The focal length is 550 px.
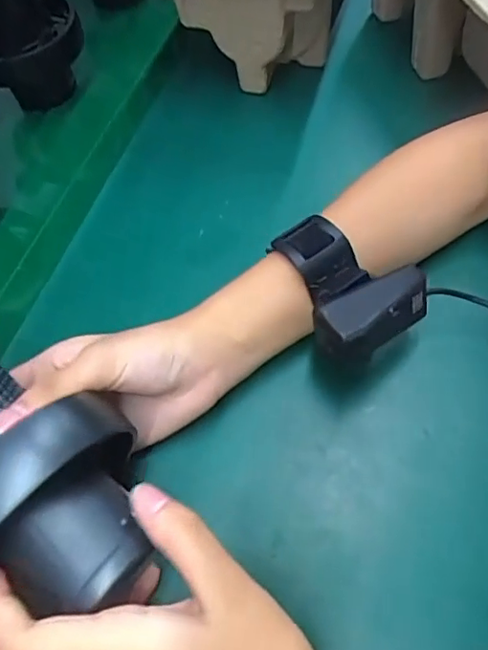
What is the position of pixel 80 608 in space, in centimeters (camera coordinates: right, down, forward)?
(-6.0, 10.4, 21.9)

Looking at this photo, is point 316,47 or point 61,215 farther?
point 61,215

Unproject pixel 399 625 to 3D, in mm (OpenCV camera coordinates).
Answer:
(77, 147, 281)

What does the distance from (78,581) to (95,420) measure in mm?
64

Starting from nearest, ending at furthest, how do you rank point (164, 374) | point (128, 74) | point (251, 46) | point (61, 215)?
1. point (164, 374)
2. point (251, 46)
3. point (61, 215)
4. point (128, 74)

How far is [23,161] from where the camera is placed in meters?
0.509

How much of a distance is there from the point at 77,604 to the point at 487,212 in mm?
313

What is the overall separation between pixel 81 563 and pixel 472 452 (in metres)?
0.205

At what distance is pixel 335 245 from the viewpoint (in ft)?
1.007

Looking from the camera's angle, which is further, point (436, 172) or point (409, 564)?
point (436, 172)

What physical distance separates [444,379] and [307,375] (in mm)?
81

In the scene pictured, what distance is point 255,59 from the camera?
42.0 centimetres

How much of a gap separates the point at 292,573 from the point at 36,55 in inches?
16.21

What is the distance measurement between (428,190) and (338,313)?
0.113 meters

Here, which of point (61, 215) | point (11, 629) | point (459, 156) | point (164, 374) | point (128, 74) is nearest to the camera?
point (11, 629)

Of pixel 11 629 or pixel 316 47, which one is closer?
pixel 11 629

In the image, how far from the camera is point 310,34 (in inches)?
16.28

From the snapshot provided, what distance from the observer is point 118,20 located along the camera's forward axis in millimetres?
544

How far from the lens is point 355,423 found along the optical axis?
1.045ft

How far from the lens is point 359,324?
0.282m

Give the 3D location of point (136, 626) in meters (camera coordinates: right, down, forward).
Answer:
(-0.038, 0.106, 0.209)

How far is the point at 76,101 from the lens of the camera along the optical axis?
504 millimetres

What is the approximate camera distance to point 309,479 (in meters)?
0.309
